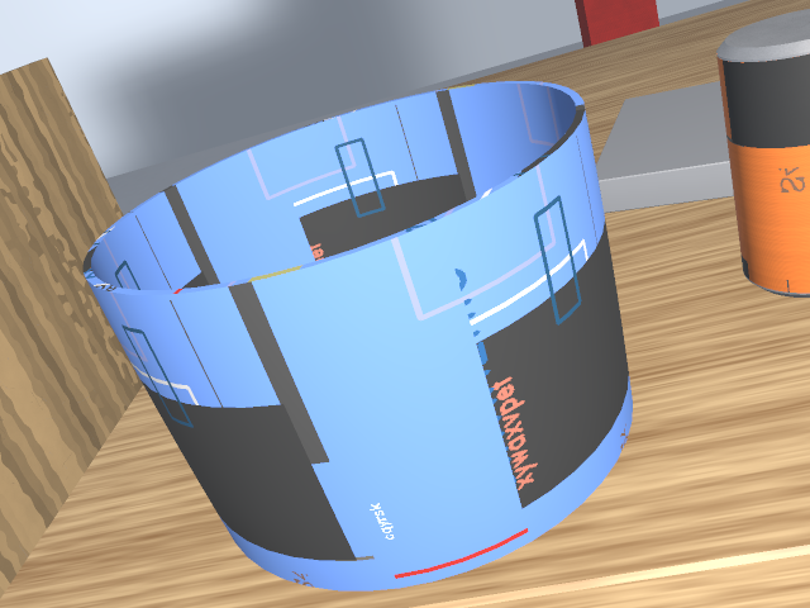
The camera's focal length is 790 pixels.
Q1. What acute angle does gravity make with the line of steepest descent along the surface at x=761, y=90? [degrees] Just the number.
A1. 0

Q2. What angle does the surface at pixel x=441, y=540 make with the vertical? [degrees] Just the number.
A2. 3

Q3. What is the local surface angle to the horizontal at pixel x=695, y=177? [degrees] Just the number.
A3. 90

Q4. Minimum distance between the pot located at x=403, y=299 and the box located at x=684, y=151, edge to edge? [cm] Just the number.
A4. 13.5

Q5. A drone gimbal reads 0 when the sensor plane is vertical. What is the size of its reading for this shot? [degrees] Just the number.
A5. 25

